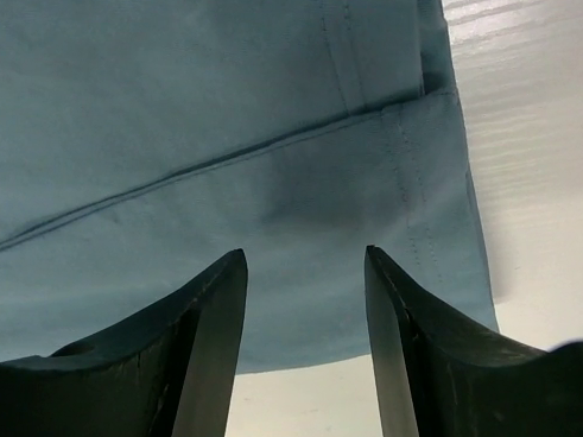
<question>Answer this for the image: point (564, 84) closer to the camera than point (158, 316)?</question>
<answer>No.</answer>
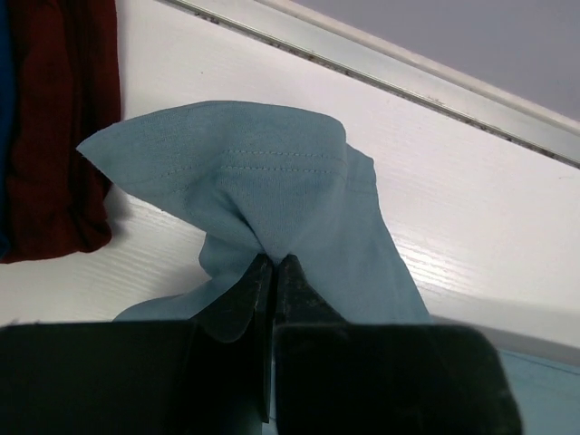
<question>Answer this for the image: point (278, 265) closer to the camera than point (520, 84)?</question>
<answer>Yes.</answer>
